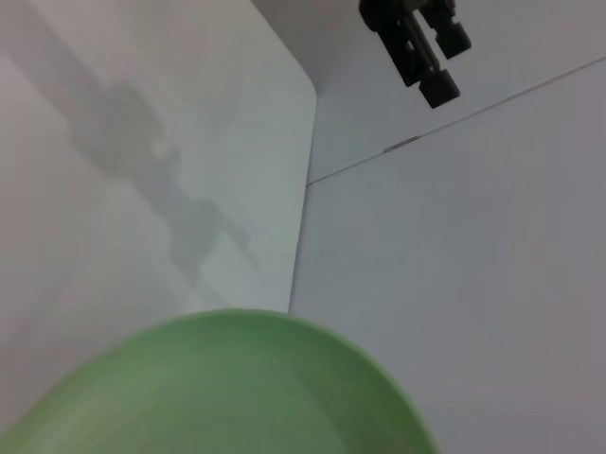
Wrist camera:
Compute the depth of pixel (500, 394) in camera coordinates. I need it in millimeters. No need to be exact. Answer: about 443 mm
Depth to pixel (283, 250), please. I need it in millimeters. No need to be exact. Answer: about 669 mm
What is the direct line distance between pixel (84, 261) and pixel (133, 208)? I need it in millimeters. No need to be exact. Answer: about 75 mm
From the camera, how far is pixel (133, 208)? I need it in millimeters. No need to be exact. Answer: about 490 mm
quick check: pixel (84, 261) or pixel (543, 219) closer to cam? Answer: pixel (84, 261)
From the camera, how far is pixel (187, 84)? I need it in millimeters. No need to be exact. Answer: about 613 mm
How far back from the lens is pixel (541, 302)? I need it in millimeters. No need to be exact. Answer: about 469 mm
